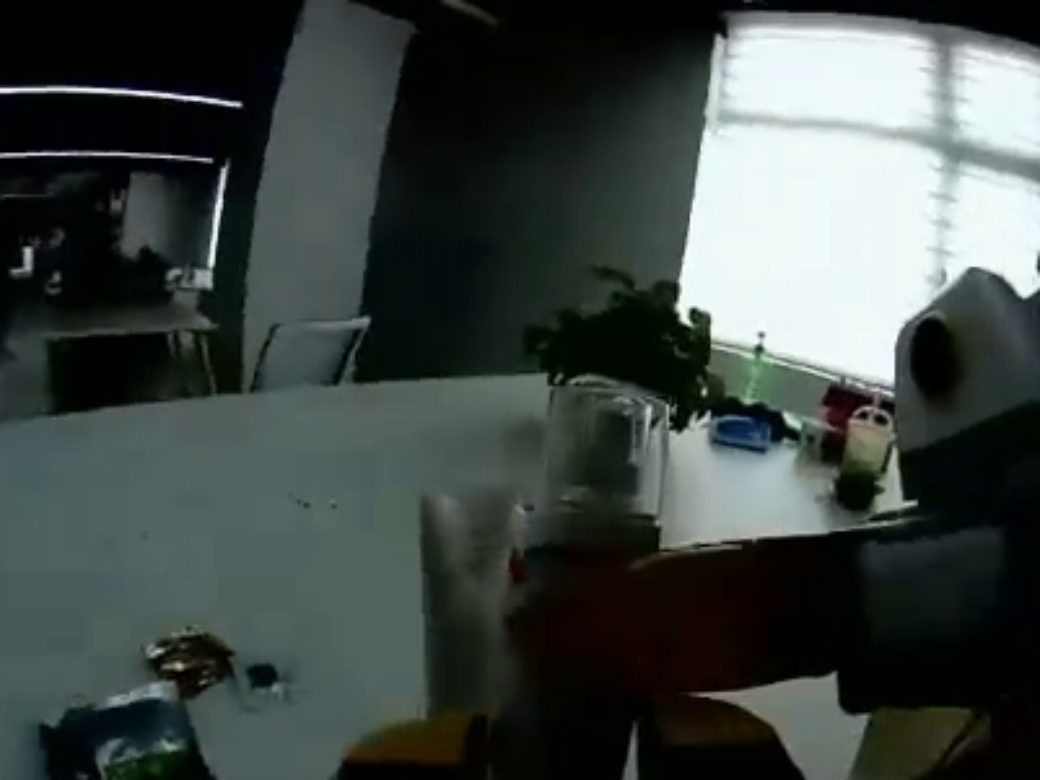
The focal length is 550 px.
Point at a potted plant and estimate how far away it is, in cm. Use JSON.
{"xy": [634, 343], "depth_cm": 97.9}
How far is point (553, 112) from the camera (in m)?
2.73
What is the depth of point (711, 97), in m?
2.24
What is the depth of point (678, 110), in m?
2.35
